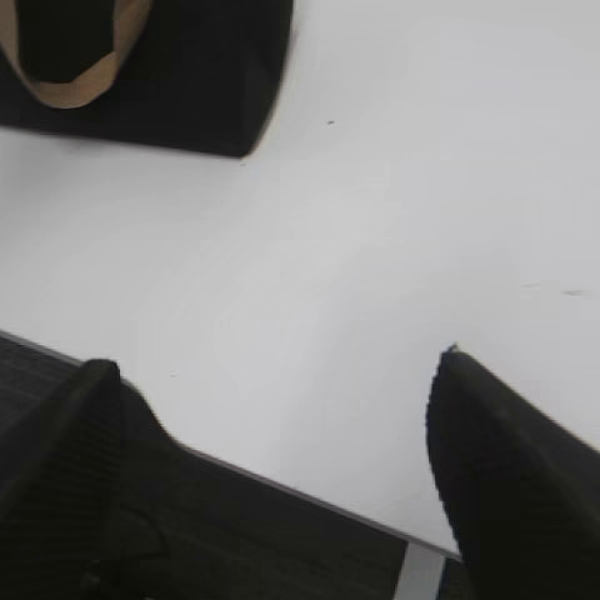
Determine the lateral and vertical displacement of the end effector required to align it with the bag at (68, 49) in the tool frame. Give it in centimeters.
Left by 13.3 cm and up by 4.1 cm
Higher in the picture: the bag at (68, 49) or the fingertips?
The bag at (68, 49)
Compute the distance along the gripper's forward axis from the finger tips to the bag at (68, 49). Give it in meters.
0.344 m
